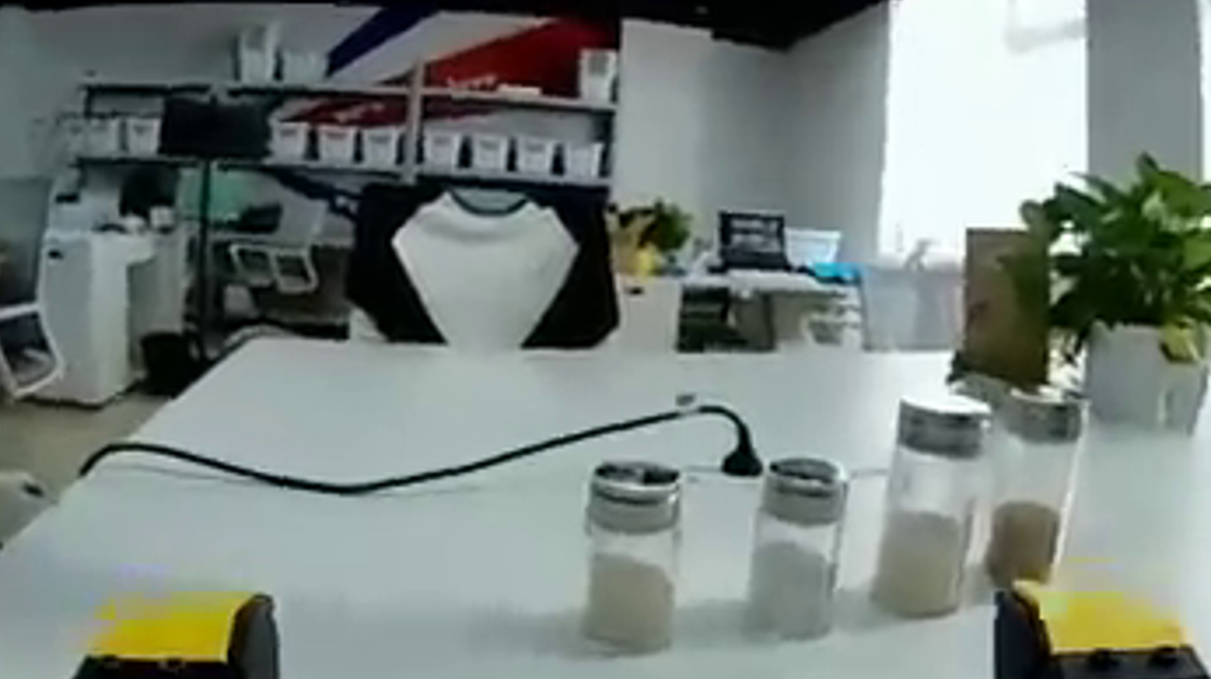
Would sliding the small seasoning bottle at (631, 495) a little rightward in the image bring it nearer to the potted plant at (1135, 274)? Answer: yes
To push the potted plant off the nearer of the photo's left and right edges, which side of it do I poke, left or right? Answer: left
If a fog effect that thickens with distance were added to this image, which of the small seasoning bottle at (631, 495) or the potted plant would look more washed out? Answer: the potted plant
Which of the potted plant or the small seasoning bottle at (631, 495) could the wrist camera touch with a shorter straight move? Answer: the small seasoning bottle
